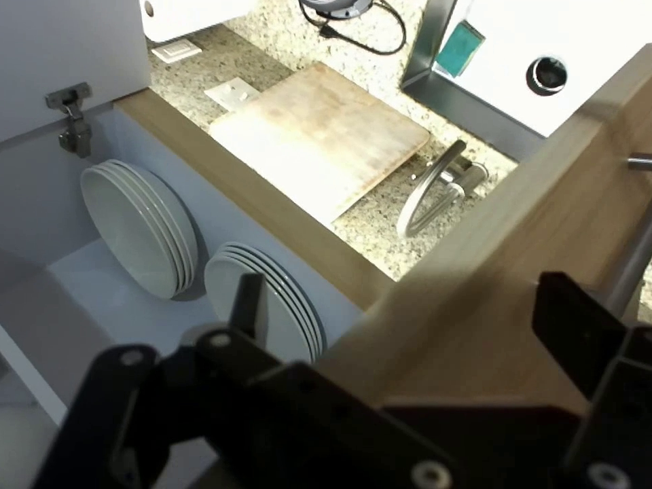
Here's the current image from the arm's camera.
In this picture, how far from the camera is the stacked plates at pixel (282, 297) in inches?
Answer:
24.6 inches
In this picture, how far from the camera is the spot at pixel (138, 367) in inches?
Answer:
4.0 inches
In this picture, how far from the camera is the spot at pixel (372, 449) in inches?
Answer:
2.9 inches
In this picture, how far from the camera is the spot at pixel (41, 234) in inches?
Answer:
31.5 inches
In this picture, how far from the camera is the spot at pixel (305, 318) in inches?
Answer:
25.0 inches
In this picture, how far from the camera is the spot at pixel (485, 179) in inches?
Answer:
45.4 inches
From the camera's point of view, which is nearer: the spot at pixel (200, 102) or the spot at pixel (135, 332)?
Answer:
The spot at pixel (135, 332)
